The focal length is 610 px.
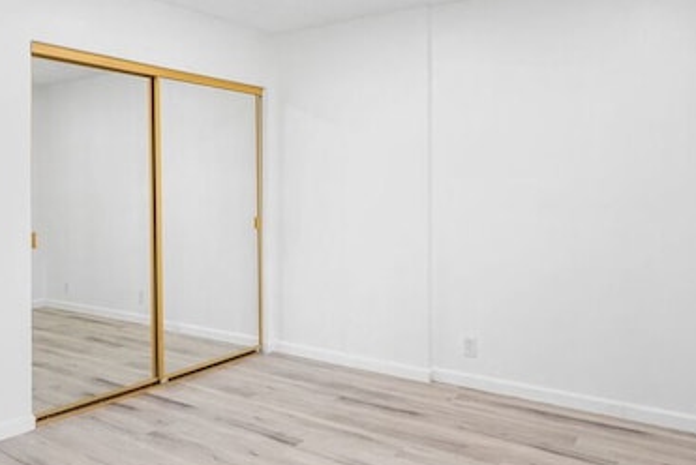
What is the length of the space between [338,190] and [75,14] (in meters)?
2.24

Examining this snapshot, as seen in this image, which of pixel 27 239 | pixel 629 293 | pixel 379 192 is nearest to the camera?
pixel 27 239

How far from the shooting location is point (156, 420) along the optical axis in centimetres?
346

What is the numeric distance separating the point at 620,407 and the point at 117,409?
9.69ft

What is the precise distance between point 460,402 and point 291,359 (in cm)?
146

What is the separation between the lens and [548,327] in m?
4.00

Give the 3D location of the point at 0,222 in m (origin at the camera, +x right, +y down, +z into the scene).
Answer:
(-1.84, -0.05, 3.05)

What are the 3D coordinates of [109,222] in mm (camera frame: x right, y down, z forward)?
(-1556, -67, 3822)

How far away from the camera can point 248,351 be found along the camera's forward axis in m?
4.93

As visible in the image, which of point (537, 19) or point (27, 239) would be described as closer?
point (27, 239)

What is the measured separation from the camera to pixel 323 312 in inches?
191

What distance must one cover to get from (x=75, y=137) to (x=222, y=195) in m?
1.29

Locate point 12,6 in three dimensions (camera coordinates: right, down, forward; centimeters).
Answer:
(-182, -122, 306)

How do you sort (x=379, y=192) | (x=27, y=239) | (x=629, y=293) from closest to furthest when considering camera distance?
1. (x=27, y=239)
2. (x=629, y=293)
3. (x=379, y=192)

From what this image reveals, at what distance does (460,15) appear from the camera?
13.7ft

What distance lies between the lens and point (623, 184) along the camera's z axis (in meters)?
3.74

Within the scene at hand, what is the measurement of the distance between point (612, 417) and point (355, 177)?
2240 millimetres

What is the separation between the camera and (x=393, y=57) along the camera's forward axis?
443 centimetres

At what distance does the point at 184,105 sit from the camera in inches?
166

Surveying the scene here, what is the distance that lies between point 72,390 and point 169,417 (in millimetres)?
642

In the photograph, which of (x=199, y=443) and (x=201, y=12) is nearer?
(x=199, y=443)

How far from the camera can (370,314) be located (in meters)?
4.64
